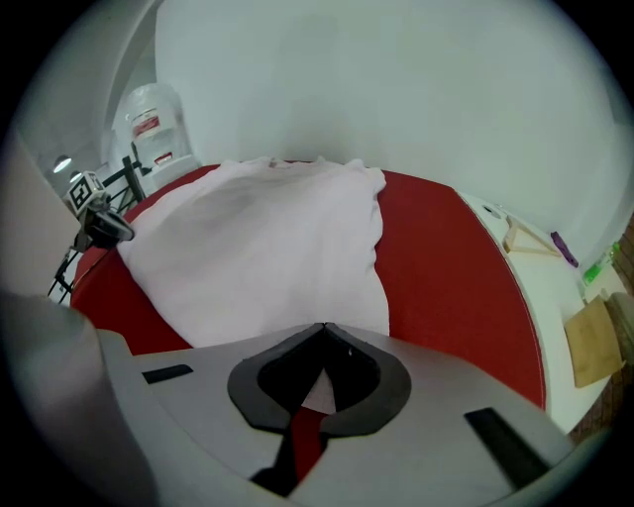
Need depth of the garment @ (257, 248) from the camera. A rough figure will do. Reply in plain English.
Close to 157 mm.
Is it the case that the surface at (251, 243) lies farther from the camera than the surface at (195, 191)?
No.
Checking: how far is the surface at (263, 218) from my camera right now? A rough figure will do. Reply in plain English.
192 mm from the camera.
Range to the surface at (391, 158)? A rough figure will do. Reply in plain English.
The camera is 418 mm from the surface at (391, 158).
Report the point-to-point distance between the surface at (391, 158) and the garment @ (257, 248). A rough figure will do. Reply in plain English.
Best guess: 494 mm.
Not the pixel distance, the real one: how far is the surface at (442, 202) from the surface at (251, 243)? A rough figure will do. Reply in plain English.
Looks like 396 mm.
